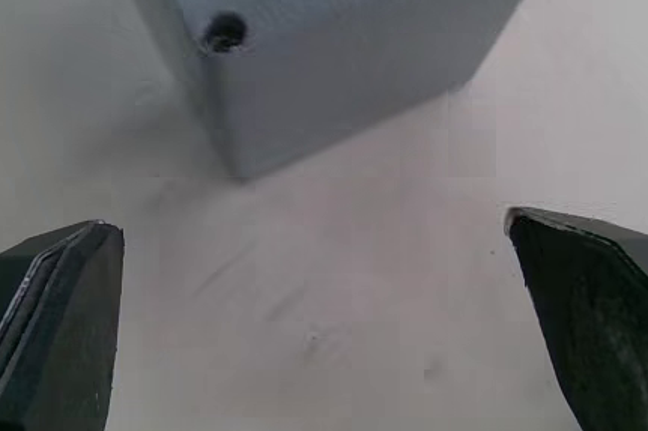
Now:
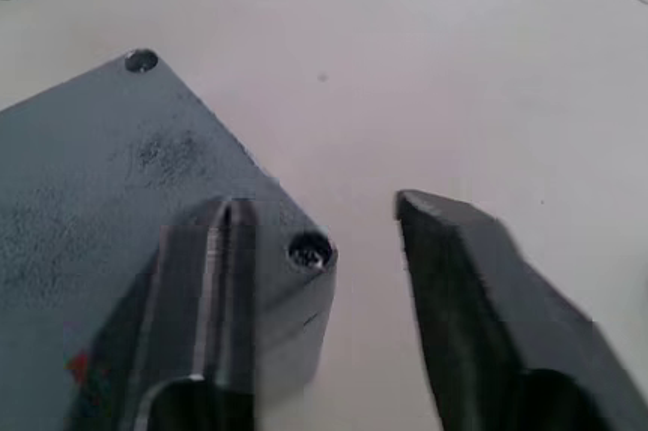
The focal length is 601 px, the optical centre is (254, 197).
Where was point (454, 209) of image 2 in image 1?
on the gripper
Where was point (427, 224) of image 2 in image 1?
on the gripper
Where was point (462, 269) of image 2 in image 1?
on the gripper
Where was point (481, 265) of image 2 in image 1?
on the gripper
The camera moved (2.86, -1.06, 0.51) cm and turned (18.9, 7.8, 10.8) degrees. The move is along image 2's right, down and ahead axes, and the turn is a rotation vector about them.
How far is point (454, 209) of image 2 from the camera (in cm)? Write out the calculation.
Match in image 1: it moves with the camera, so can't triangulate
Depth by eye ~ 8.7 cm
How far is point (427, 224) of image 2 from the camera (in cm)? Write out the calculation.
Match in image 1: it moves with the camera, so can't triangulate
Depth by eye ~ 8.6 cm
